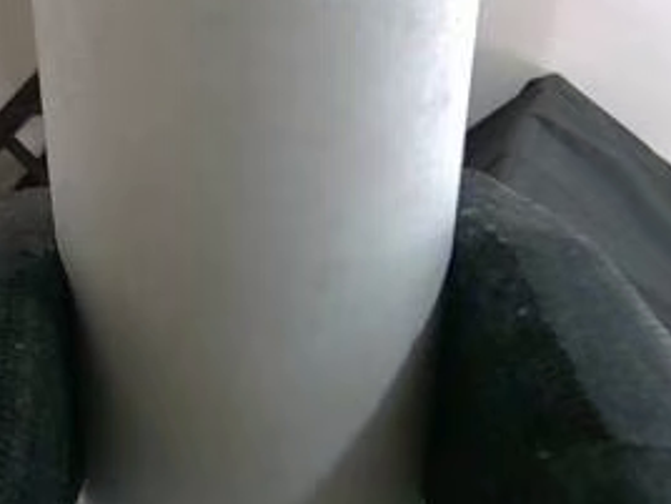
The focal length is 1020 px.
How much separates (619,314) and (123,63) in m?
0.04

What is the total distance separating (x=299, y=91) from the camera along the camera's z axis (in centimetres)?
6.3

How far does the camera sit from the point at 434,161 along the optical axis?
72 millimetres

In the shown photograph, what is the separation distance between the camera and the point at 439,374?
83mm

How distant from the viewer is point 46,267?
7.7 cm

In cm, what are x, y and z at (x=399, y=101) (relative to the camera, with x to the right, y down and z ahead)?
(0.4, -1.0, 6.7)

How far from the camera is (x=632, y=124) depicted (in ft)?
4.62

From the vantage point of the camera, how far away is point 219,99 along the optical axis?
0.205 ft

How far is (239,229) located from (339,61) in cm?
1.3

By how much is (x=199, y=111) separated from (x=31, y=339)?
0.87 inches

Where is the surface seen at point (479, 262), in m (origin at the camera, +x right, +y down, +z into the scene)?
(0.010, 0.001, 0.079)

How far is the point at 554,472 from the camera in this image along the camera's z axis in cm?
6.6

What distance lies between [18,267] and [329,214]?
2.5 centimetres

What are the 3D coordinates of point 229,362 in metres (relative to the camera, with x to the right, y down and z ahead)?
(-0.007, 0.008, 0.072)

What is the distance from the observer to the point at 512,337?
0.242ft

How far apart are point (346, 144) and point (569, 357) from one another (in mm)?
20

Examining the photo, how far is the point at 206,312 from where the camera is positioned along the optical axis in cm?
7.0
